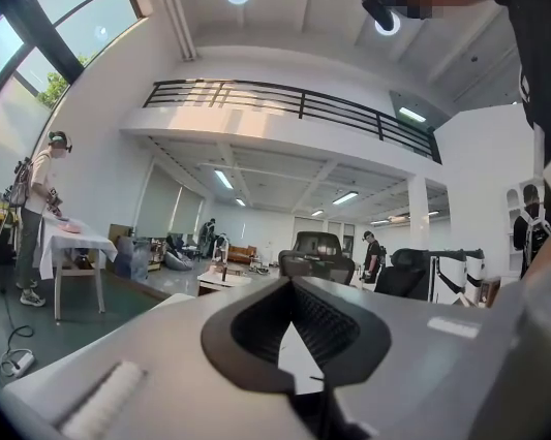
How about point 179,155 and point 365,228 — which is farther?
point 365,228

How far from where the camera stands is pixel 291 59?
8.107 feet

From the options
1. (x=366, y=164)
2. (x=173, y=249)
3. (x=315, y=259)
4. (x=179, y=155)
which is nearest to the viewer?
(x=315, y=259)

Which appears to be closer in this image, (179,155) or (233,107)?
(233,107)

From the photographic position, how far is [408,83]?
2329mm

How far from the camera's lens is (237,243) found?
20.383ft

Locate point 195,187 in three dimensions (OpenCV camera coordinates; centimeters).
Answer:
(-299.1, -116.2, 549.7)

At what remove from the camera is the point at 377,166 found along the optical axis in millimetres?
2158

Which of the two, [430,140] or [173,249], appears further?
[173,249]

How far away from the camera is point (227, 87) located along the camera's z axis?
2330 mm

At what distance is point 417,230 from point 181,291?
4798mm

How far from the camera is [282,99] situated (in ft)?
7.564

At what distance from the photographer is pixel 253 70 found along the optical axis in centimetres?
248.8

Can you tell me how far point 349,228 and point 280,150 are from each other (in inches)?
204.58

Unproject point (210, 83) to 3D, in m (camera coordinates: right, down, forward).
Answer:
(-1.342, -2.592, 2.275)

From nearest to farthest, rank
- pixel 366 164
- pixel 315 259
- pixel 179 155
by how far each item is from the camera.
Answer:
pixel 315 259
pixel 366 164
pixel 179 155

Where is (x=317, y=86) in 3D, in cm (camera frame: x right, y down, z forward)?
(83.0, -278.3, 248.5)

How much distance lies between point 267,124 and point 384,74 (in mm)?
3546

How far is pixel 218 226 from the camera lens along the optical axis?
6326 mm

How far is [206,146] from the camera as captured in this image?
9.290 ft

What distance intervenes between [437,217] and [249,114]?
6.536m

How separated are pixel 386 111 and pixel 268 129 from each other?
295.7 centimetres

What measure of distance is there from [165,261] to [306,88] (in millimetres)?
6056
